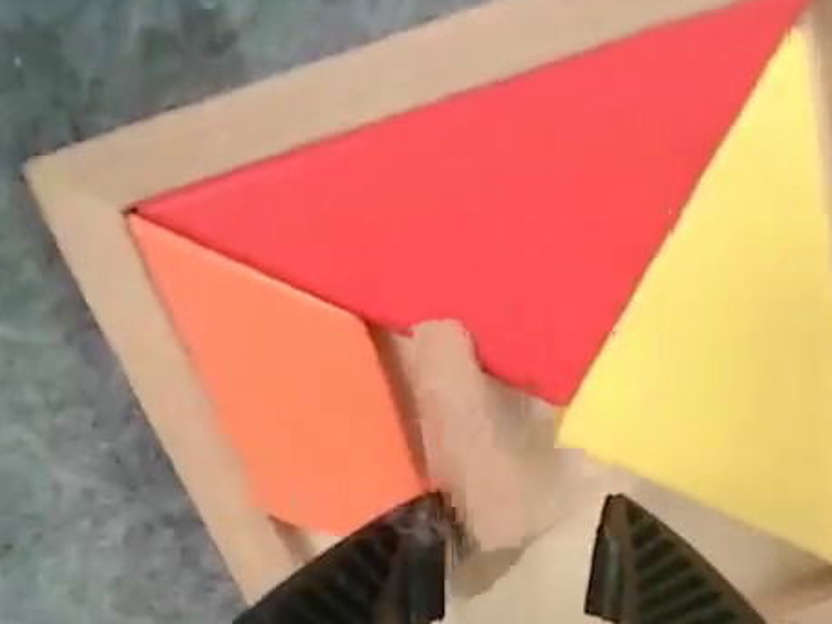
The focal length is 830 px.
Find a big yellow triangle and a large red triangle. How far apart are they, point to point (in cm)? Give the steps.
Big yellow triangle: pixel (717, 390), depth ~ 13.9 cm
Large red triangle: pixel (509, 207), depth ~ 12.2 cm
Difference in the image plane ~ 4.5 cm
Depth difference = 13.9 - 12.2 = 1.7 cm
Straight-line distance = sqrt(difference in the image plane**2 + depth difference**2) = sqrt(4.5**2 + 1.7**2) = 4.8 cm
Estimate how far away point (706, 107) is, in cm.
12.1
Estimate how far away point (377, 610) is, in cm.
10.1
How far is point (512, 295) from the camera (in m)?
0.126
